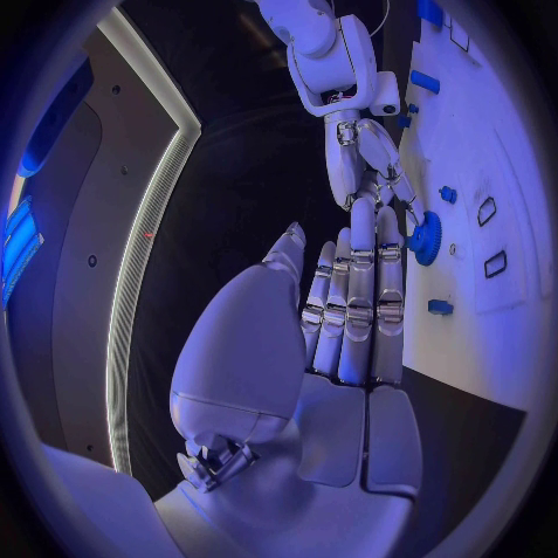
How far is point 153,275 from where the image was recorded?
96.8 centimetres

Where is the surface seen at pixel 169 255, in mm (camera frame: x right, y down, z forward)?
(-760, -129, 945)

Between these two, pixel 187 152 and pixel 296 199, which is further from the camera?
pixel 187 152

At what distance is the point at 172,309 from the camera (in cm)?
82.5

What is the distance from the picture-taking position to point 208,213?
2.897ft

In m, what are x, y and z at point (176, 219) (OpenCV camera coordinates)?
(-0.768, -0.355, 1.013)

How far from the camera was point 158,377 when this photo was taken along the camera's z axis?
0.762 m

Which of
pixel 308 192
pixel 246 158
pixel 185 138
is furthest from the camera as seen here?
pixel 185 138

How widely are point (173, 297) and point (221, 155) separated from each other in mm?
852

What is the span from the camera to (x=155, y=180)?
1.016m

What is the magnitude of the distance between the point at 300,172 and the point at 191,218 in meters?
0.730

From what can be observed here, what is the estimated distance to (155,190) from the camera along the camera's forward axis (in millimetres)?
1028

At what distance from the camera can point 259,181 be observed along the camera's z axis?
79.1cm

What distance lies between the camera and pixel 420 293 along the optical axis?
0.181 metres

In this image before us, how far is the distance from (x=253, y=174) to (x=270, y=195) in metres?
0.189

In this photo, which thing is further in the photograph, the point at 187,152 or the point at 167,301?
the point at 187,152

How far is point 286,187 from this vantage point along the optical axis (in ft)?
2.374

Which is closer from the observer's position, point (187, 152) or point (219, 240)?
point (219, 240)

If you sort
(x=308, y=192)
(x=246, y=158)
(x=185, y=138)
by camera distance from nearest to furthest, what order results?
(x=308, y=192), (x=246, y=158), (x=185, y=138)

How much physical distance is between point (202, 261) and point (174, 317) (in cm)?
32.1

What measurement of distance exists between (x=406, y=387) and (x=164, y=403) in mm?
1149

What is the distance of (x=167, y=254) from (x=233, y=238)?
1.894 ft

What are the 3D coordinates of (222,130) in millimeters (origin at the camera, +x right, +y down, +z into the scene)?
(-479, -1004, 1075)
